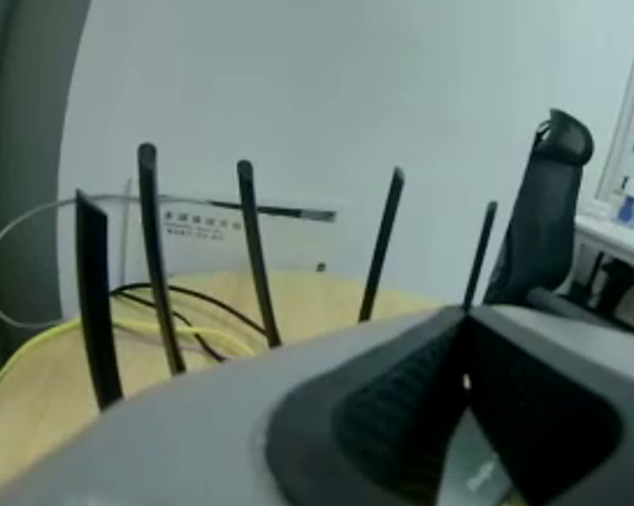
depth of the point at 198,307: 422 mm
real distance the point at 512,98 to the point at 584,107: 721 mm
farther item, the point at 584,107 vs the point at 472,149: the point at 584,107
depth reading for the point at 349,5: 406 mm
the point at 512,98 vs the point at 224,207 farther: the point at 512,98
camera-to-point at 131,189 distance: 453 mm
